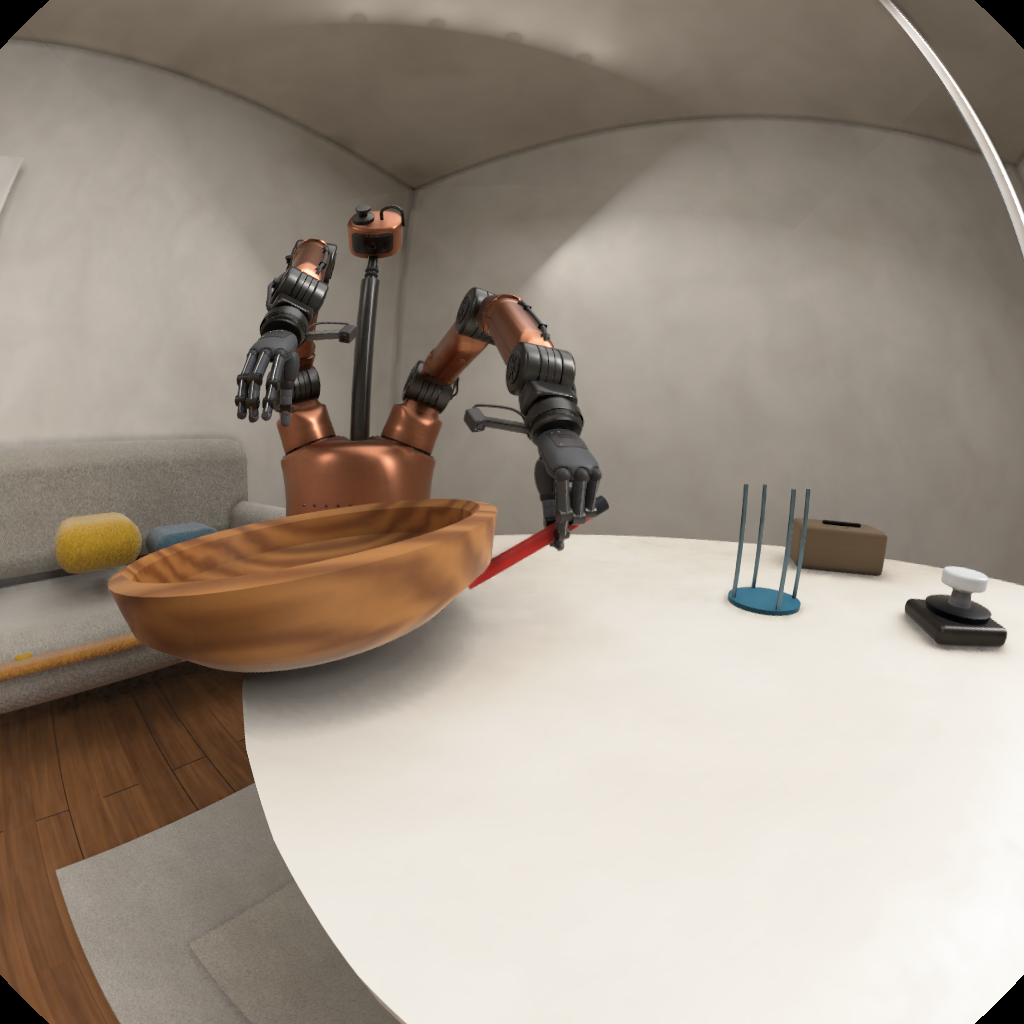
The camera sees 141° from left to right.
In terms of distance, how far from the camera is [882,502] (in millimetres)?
1380

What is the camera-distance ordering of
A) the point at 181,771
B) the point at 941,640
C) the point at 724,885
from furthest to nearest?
the point at 181,771 → the point at 941,640 → the point at 724,885

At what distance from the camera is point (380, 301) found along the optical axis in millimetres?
2451

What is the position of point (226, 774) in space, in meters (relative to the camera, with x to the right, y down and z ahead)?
(-0.826, 0.760, 0.833)

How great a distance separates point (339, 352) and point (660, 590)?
2.374m

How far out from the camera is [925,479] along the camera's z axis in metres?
1.247

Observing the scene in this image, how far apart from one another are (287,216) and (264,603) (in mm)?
2555

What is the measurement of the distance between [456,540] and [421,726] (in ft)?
0.402

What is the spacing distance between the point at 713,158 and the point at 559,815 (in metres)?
2.699

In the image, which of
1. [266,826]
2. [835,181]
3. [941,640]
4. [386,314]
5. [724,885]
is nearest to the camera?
[724,885]

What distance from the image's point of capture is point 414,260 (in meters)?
2.520

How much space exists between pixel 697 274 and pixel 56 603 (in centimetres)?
297.9

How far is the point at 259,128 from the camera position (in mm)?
1311

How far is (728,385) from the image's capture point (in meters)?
1.705

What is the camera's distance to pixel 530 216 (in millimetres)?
2072

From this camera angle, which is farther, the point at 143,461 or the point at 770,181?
the point at 770,181

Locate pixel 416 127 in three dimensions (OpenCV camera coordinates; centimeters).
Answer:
(-59.1, -237.9, 174.5)

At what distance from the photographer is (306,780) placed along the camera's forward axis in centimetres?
16.8

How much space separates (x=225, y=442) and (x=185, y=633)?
1.884 metres

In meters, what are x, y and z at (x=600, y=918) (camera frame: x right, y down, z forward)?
(0.033, 0.154, 0.101)

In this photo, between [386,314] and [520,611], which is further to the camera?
[386,314]

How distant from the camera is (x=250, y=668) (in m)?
0.221

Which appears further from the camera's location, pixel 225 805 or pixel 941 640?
pixel 225 805
